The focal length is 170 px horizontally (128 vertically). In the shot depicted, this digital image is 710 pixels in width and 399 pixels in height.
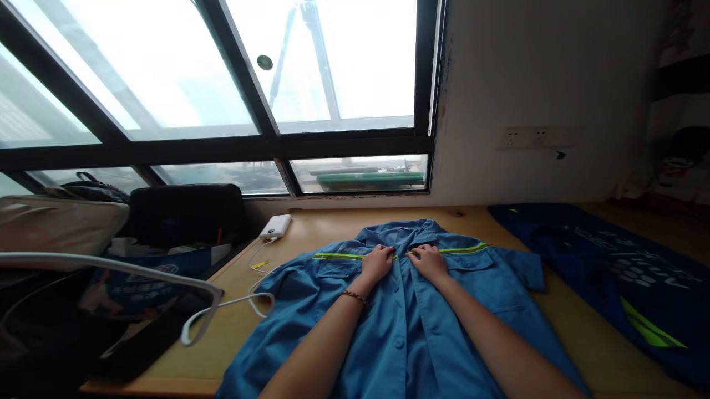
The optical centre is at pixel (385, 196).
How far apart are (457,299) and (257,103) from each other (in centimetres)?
87.1

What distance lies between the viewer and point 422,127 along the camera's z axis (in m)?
0.60

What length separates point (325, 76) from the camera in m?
0.95

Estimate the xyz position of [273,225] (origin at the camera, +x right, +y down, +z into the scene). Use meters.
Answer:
(-0.402, 0.137, 0.622)

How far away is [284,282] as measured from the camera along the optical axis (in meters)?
0.37

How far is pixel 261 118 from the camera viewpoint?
0.57m

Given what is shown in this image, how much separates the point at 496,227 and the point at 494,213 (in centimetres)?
11.7

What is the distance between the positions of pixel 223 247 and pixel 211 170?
2.467ft

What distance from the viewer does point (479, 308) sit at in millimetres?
302

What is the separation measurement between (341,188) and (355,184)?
7.9 centimetres

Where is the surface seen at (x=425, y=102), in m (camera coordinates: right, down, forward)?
(0.131, -0.400, 0.552)

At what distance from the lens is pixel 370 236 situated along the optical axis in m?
0.53

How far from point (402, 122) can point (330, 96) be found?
28.12 inches

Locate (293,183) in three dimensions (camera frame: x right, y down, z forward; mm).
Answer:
(-379, -73, 715)

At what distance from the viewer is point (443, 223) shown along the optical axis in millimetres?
640

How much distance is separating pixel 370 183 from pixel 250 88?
554mm

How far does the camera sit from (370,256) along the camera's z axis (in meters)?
0.43

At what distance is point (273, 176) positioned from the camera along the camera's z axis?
3.200 ft
